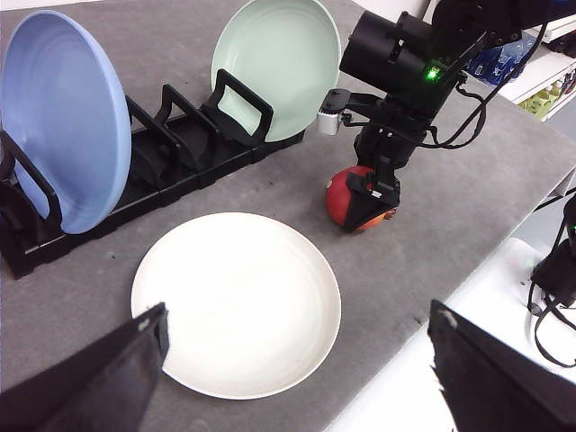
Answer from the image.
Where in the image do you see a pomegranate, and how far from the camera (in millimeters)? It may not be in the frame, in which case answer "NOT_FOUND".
(339, 193), 489 millimeters
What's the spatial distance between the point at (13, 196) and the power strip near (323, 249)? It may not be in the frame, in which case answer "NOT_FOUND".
NOT_FOUND
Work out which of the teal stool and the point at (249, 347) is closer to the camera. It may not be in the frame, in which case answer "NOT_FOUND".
NOT_FOUND
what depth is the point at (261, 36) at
591 millimeters
